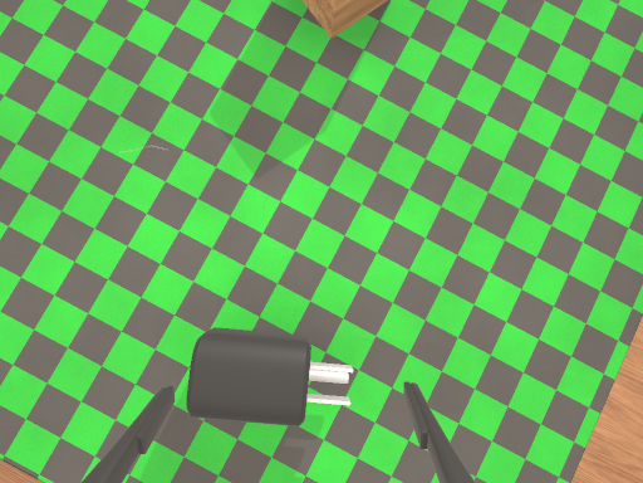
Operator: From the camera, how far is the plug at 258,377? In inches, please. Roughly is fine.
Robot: 6
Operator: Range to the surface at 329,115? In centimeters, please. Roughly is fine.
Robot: 19
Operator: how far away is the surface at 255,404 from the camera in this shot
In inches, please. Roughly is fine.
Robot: 6
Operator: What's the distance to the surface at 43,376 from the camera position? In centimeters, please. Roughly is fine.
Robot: 18
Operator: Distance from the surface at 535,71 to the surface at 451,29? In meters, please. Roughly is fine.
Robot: 0.05
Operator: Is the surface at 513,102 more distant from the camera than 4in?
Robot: yes
